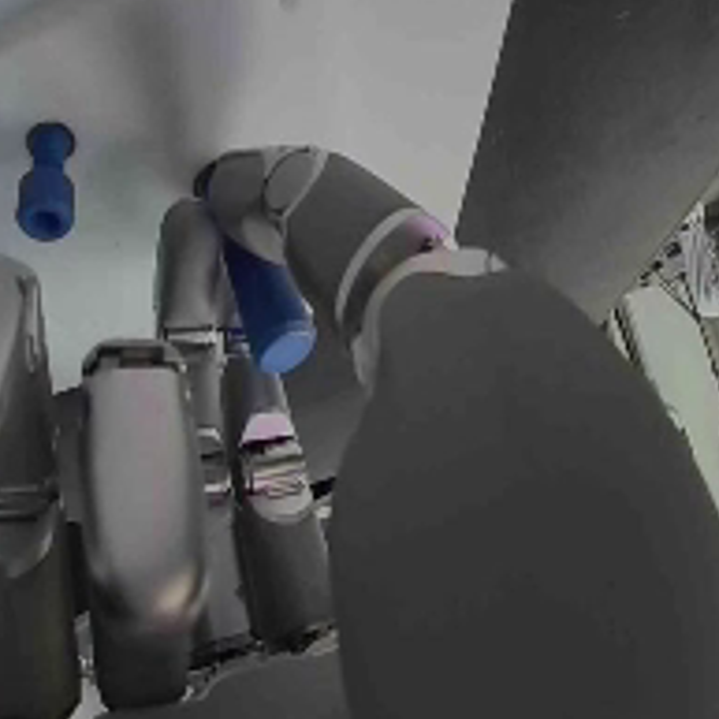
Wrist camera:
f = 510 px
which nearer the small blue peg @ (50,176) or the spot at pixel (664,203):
the small blue peg @ (50,176)
